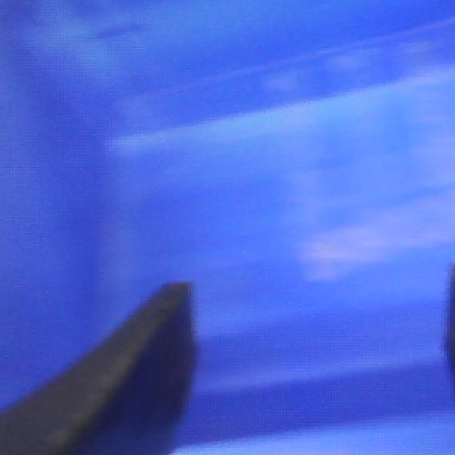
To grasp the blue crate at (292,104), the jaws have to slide left.
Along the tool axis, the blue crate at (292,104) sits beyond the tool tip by 35.0 cm.
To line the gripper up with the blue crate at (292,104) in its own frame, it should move 1.8 cm to the left and 4.8 cm down.
